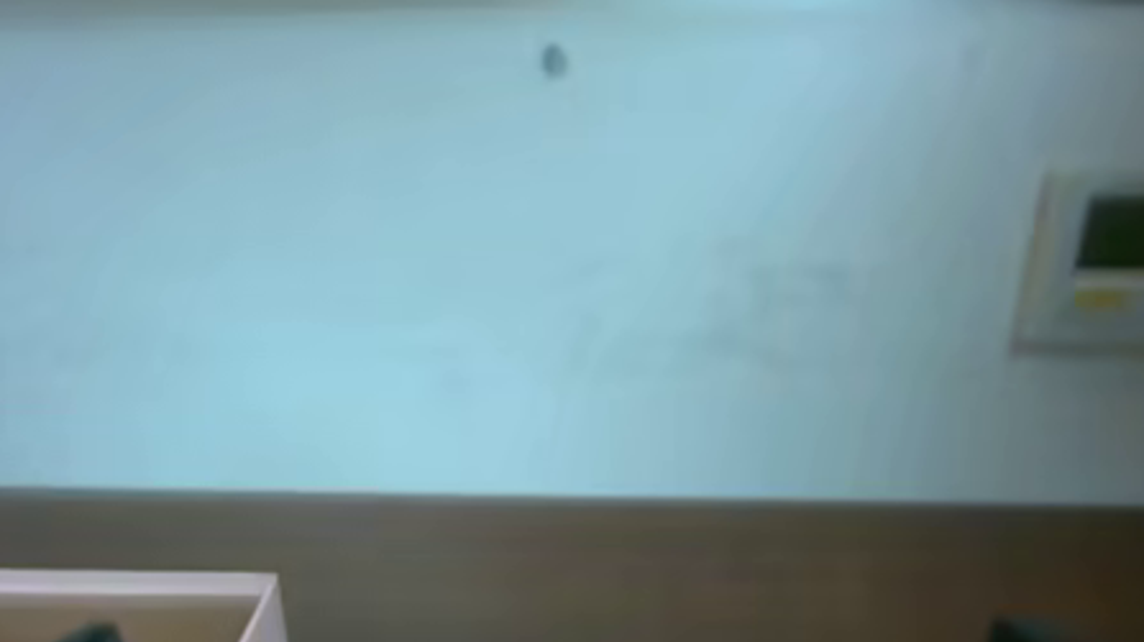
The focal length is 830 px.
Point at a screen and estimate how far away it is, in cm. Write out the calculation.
Position in the image: (1129, 254)
Opposite edges: (1142, 193), (1142, 267)
Apparent span = 267 - 193 = 74 px
Actual span ≈ 5.2 cm
Distance from the camera = focal length * actual span / apparent span = 830 * 5.2 / 74 = 58.3 cm
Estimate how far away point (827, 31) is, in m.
0.540
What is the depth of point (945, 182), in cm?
56.9
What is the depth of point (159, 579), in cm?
40.3
